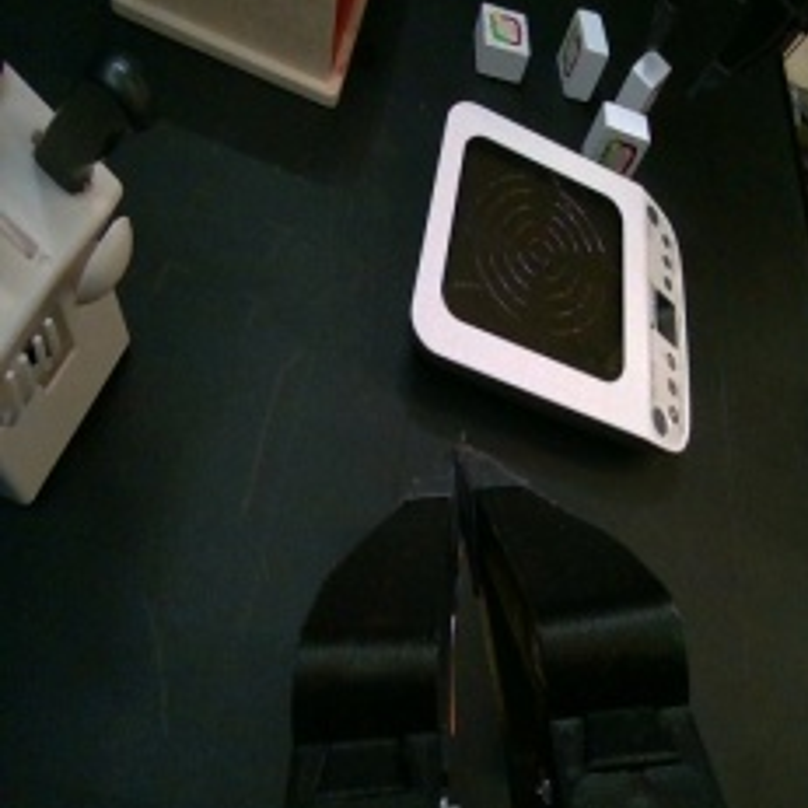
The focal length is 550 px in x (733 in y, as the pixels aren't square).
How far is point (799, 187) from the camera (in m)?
0.537
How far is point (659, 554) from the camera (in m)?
0.352
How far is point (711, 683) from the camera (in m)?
0.332
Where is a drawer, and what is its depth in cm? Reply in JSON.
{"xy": [246, 1], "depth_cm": 36.5}
